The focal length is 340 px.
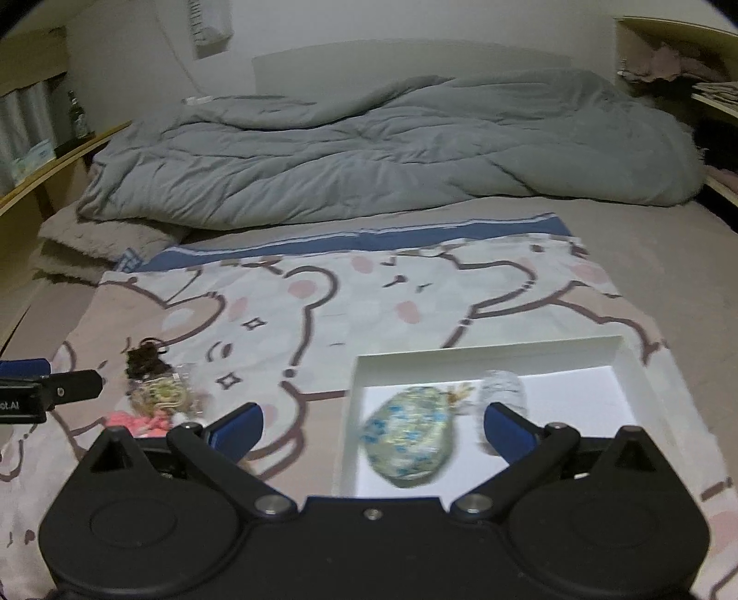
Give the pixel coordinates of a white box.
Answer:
[488,358]

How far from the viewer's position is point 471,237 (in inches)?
23.09

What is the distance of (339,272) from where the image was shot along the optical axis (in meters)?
0.541

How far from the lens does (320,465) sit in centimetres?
31.6

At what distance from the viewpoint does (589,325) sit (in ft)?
1.295

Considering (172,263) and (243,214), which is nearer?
(172,263)

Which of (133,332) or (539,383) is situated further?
(133,332)

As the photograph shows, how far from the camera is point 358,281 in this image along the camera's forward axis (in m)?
0.524

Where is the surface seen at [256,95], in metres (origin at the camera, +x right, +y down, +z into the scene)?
(-0.409, -0.772, 0.940)

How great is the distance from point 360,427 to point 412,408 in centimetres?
5.8

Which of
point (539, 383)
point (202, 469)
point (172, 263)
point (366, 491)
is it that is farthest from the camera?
point (172, 263)

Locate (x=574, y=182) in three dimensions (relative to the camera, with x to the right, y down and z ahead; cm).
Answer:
(48.2, -33.9, 68.8)

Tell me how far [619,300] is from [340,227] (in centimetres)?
53.5

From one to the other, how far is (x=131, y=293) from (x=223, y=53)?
946mm

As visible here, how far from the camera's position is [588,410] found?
1.041 ft

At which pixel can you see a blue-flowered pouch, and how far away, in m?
[405,446], 0.292 m

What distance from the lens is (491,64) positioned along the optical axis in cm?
91.5

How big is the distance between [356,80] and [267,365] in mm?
1033

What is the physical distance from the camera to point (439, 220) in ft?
2.201
